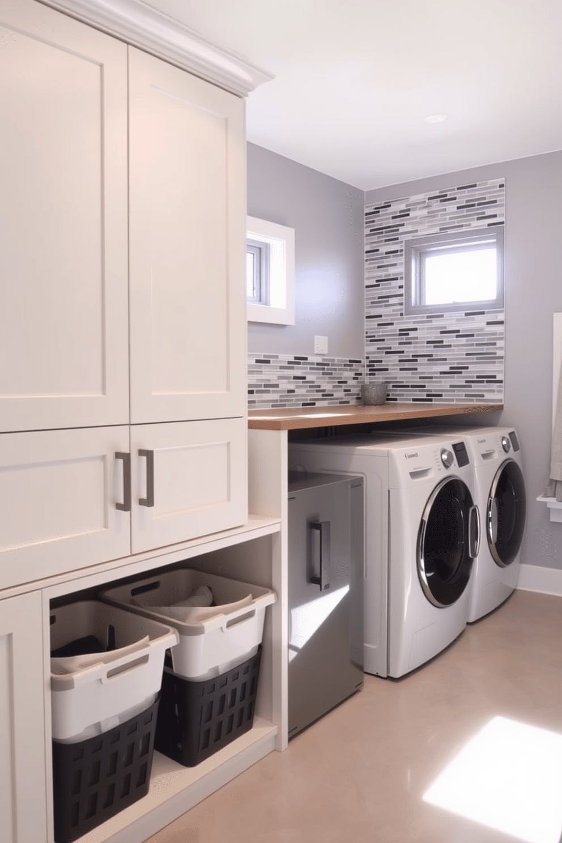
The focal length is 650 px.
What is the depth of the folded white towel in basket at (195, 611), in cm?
181.6
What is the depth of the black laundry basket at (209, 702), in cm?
178.9
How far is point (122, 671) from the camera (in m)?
1.48
